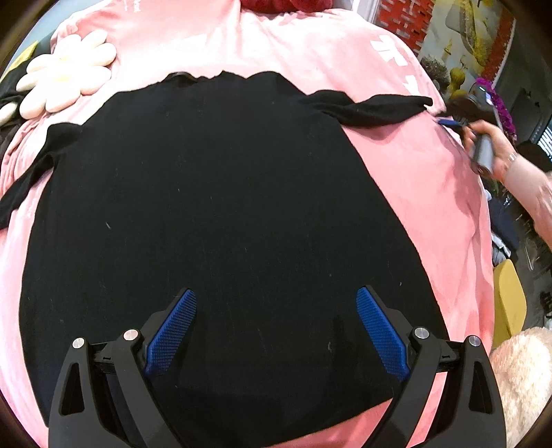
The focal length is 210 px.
larger camera distance point (161,362) or point (387,251) ... point (387,251)
measured distance point (387,251) to point (161,362) (centimetres) ... 16.7
point (312,148)–point (215,292) distance (centimetres) ... 16.5
point (114,295) vs point (312,148) farther ... point (312,148)
depth to point (276,294) (centimetres) ... 12.9
camera depth of point (326,407) (centimetres) ... 9.9
camera range to point (215,292) (centimetres) ... 12.4
spatial distance point (114,295) to point (276,294) (centimetres) ... 11.1
